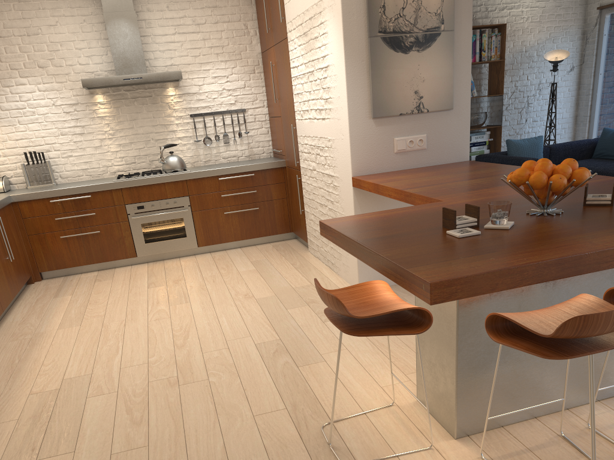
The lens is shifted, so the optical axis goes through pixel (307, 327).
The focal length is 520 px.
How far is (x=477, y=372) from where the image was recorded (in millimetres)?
2243

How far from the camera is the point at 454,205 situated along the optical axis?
8.49ft

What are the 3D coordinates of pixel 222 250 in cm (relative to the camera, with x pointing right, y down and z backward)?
(-98, -90, -607)

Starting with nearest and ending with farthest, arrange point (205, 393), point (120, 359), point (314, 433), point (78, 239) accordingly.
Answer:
point (314, 433) < point (205, 393) < point (120, 359) < point (78, 239)

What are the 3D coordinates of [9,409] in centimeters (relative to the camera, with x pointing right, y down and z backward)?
(-171, 47, -302)

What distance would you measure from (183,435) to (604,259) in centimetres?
197

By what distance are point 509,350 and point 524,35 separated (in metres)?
6.95

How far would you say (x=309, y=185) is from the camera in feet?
16.8

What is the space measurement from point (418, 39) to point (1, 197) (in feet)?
13.5

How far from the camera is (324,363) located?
3165 mm

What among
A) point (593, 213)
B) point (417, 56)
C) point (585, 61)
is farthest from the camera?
point (585, 61)

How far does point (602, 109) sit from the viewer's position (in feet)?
25.0

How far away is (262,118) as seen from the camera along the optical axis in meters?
6.21

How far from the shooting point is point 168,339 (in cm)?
376

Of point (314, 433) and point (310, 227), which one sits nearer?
point (314, 433)

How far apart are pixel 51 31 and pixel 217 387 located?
4613mm

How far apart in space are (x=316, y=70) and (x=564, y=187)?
2831 millimetres

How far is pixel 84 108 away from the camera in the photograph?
18.6 feet

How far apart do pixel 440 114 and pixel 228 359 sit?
245 cm

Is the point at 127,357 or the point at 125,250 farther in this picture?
the point at 125,250

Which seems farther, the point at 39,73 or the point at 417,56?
the point at 39,73

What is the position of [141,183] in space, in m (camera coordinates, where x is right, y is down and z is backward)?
(-1.74, -1.52, -5.52)

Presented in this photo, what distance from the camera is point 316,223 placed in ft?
16.8
